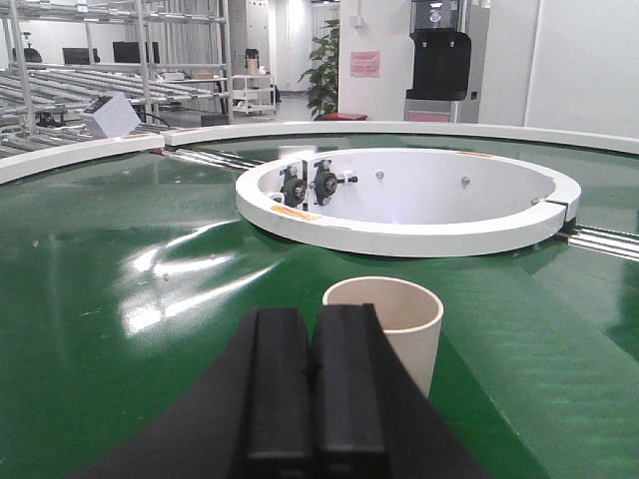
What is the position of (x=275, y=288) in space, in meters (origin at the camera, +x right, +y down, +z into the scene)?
(-0.039, 0.081, 0.557)

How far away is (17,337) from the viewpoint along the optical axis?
0.459 m

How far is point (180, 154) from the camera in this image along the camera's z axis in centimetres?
129.4

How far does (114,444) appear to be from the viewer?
1.106 ft

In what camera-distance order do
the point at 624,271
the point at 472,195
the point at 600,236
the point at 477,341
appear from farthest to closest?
the point at 472,195 → the point at 600,236 → the point at 624,271 → the point at 477,341

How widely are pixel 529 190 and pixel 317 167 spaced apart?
431 mm

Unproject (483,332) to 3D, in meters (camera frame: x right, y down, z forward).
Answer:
(0.165, 0.110, 0.470)

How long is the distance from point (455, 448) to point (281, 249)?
59.4 cm

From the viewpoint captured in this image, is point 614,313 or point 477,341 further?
point 614,313

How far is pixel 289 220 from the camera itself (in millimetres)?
677

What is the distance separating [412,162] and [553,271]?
1.947 ft

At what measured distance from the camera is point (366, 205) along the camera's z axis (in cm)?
117.3

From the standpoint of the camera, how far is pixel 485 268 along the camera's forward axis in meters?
0.608

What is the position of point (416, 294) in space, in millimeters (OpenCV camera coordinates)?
(75, 54, 346)

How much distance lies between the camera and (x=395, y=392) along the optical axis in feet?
0.292

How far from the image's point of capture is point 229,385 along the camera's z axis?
8.9 centimetres

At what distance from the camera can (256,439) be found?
3.16 inches

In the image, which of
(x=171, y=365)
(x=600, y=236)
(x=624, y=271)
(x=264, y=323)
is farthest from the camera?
(x=600, y=236)

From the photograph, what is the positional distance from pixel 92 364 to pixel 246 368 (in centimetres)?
38.1

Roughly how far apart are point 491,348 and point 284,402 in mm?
404

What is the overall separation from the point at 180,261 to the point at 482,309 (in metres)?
0.363

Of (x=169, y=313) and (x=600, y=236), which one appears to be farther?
(x=600, y=236)
